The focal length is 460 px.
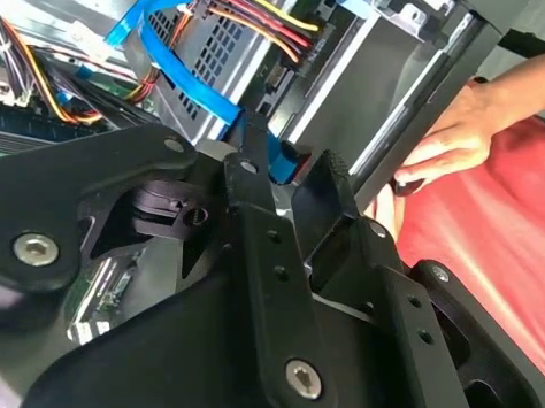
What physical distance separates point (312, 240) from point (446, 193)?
628 millimetres

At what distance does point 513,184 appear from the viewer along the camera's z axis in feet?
2.182

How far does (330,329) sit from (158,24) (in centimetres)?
23.9

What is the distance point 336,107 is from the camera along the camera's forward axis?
274 mm

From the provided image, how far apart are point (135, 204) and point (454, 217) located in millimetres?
667

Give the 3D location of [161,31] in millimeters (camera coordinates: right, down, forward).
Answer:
(-67, -104, 266)

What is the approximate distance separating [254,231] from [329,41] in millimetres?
139

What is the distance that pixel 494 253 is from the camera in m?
0.656

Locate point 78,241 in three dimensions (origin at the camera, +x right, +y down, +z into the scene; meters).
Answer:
(-0.032, 0.006, 0.074)

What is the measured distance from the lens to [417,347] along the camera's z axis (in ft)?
0.278

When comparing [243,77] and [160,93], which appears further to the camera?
[160,93]

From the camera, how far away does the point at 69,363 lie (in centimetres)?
6.2

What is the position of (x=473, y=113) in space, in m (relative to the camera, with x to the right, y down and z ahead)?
(0.225, -0.102, 0.514)

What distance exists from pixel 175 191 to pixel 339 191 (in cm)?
5.2

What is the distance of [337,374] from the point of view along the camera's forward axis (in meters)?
0.080

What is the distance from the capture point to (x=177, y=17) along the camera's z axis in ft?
0.800

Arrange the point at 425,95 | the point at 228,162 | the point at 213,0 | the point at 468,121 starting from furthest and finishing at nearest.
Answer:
the point at 468,121 > the point at 425,95 > the point at 213,0 > the point at 228,162

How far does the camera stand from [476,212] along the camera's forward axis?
0.681 metres

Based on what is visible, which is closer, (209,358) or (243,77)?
(209,358)

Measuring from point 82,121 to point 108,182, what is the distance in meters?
0.225

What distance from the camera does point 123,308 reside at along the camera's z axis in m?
0.467

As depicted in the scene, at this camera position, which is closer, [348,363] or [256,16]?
[348,363]

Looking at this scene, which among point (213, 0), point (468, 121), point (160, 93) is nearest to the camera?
point (213, 0)
